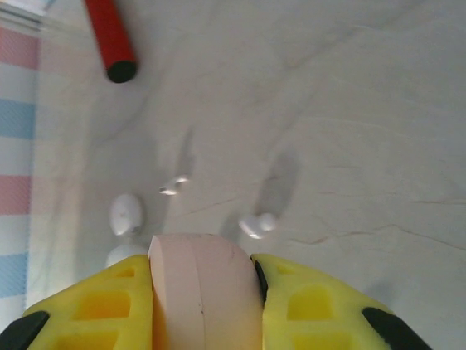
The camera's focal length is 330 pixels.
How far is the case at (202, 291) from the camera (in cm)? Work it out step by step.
Real span: about 2.3 cm
Edges: (155, 291), (259, 291)
Apparent span = 259 - 155 = 104 px
Distance = focal length * real span / apparent span = 330 * 2.3 / 104 = 7.3 cm
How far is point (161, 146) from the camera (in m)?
0.353
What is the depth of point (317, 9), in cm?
22.7
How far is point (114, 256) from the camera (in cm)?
35.5
